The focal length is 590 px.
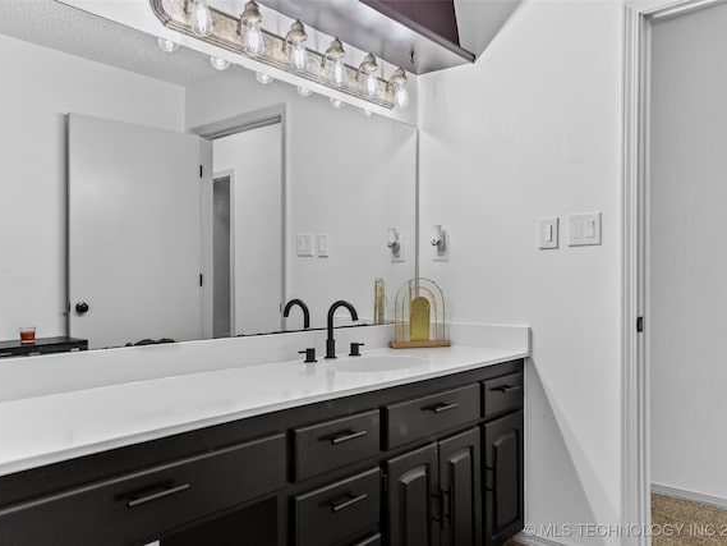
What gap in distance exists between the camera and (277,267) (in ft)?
6.96

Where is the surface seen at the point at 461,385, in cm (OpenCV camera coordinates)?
(33, 38, 199)

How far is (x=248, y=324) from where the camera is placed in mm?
1969

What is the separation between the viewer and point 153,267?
5.57 feet

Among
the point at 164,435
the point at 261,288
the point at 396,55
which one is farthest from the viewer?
the point at 396,55

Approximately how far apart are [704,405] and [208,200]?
2476 millimetres

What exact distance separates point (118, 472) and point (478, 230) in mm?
1778

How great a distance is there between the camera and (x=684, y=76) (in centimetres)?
289

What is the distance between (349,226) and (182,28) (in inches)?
39.1

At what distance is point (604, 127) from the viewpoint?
2.17m

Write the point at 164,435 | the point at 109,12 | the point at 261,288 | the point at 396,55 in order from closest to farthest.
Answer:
the point at 164,435 → the point at 109,12 → the point at 261,288 → the point at 396,55

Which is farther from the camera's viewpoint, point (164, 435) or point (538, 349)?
point (538, 349)

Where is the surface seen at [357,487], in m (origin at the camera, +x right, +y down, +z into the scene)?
(-0.02, 0.56, 1.55)

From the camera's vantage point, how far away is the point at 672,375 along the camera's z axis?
293 centimetres

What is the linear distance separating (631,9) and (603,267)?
2.98 feet

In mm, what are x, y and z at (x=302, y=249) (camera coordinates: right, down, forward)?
(-230, -86, 2208)

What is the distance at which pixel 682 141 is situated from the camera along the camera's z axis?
291 cm

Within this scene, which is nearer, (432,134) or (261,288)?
(261,288)

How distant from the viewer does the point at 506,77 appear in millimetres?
2420

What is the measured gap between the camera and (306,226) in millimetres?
2237

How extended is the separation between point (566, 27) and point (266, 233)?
138cm

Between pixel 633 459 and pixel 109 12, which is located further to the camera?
pixel 633 459

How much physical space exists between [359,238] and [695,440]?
1908mm
